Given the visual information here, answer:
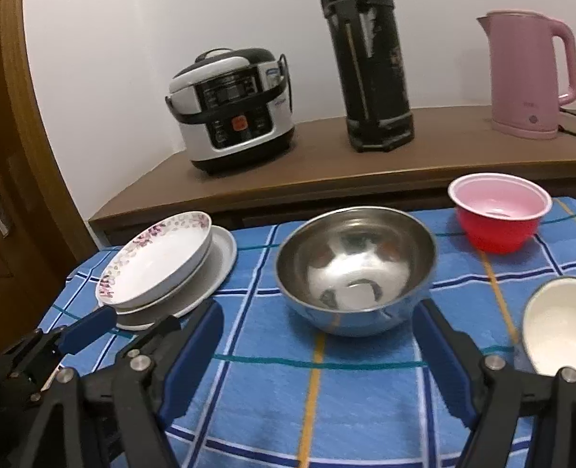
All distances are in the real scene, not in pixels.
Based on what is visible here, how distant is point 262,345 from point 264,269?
0.10 meters

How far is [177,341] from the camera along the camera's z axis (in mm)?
87

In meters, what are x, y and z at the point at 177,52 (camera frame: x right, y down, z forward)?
(-0.327, -0.508, 0.669)

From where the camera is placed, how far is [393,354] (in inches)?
7.70

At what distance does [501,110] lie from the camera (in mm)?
373

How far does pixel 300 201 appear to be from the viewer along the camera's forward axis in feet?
1.32

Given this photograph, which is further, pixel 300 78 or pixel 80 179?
pixel 300 78

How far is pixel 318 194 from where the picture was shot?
38.4 cm

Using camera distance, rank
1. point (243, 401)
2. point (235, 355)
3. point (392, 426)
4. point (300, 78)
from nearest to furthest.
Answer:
point (392, 426) < point (243, 401) < point (235, 355) < point (300, 78)

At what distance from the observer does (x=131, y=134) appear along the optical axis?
0.66 meters

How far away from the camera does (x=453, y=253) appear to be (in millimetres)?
259

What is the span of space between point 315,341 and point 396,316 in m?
0.07

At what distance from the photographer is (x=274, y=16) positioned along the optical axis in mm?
576

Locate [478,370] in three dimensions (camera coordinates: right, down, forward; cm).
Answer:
(5.4, 4.1, 6.4)

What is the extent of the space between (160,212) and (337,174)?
30.2 centimetres

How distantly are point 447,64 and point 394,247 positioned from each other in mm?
606

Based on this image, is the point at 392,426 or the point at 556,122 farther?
the point at 556,122

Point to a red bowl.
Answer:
(498, 211)
